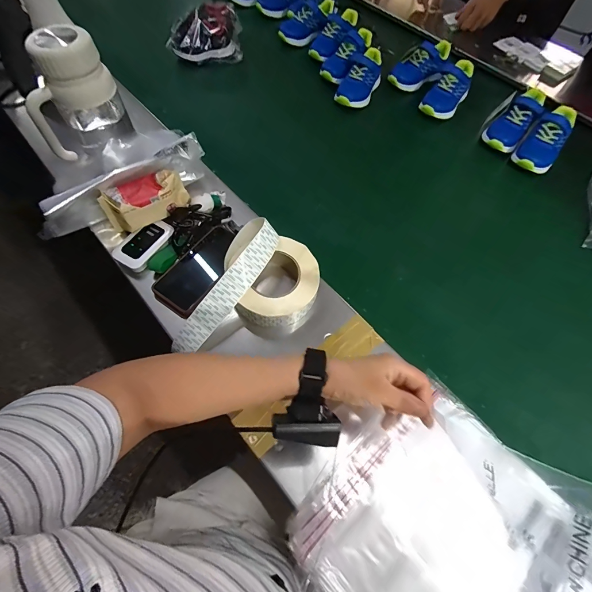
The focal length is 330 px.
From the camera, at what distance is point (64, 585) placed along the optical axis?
0.514 feet

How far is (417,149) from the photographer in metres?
0.80

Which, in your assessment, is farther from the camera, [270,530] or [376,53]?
[376,53]

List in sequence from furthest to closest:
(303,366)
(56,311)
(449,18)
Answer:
1. (56,311)
2. (449,18)
3. (303,366)

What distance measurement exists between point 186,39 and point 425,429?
106.1 centimetres

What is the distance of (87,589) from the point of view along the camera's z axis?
6.30 inches

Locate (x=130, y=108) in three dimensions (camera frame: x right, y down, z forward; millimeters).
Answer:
(-387, -438, 770)

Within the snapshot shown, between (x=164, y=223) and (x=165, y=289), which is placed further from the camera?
(x=164, y=223)

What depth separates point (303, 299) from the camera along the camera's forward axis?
0.48 m

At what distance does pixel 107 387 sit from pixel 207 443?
0.34 meters

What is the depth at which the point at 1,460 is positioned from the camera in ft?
0.65

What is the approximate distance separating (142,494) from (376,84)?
1051mm

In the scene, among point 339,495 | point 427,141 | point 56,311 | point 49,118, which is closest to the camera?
point 339,495

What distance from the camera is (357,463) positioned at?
1.366ft

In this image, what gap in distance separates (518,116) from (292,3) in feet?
2.53

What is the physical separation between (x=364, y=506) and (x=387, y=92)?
0.91 meters

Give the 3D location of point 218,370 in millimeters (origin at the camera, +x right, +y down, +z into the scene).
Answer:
(-78, 75, 332)

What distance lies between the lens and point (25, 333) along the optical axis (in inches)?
53.71

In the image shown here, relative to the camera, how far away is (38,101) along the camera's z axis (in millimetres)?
513

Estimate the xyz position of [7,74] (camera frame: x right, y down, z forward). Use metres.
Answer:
(-0.707, -0.543, 0.809)

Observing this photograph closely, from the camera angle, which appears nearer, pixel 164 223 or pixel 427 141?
pixel 164 223

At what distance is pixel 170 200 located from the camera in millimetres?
552
